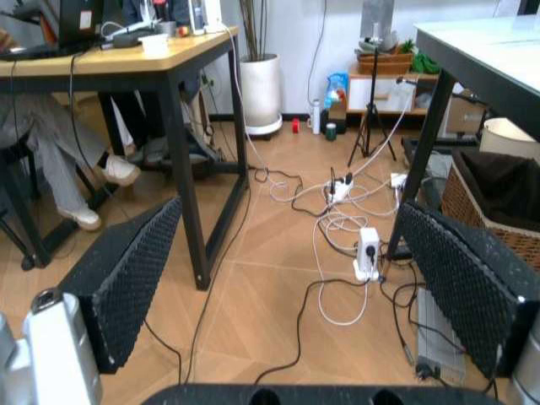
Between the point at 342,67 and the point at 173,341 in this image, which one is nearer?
the point at 173,341

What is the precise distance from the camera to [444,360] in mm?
863

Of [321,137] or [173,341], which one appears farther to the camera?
[321,137]

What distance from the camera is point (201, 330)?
3.449 ft

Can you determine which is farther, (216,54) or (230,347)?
(216,54)

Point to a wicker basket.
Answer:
(498,203)

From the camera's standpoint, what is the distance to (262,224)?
149.9cm

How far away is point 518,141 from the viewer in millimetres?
1137

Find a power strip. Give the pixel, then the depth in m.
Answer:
[369,251], 1.124 m

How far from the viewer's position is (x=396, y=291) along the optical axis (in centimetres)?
111.9

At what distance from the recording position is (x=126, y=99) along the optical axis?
1689 millimetres

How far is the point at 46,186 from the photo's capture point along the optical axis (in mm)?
1985

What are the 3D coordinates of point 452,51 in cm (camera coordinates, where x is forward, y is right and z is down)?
(50.7, 34.4, -21.3)

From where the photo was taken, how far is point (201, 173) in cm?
192.1

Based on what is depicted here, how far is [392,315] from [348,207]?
603 mm

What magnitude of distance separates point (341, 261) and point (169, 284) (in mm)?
793

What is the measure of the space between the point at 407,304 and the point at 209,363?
0.775 metres

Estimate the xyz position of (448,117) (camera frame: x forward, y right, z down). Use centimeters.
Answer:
(188.2, 124.6, -44.5)

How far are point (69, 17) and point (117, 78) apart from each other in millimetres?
346
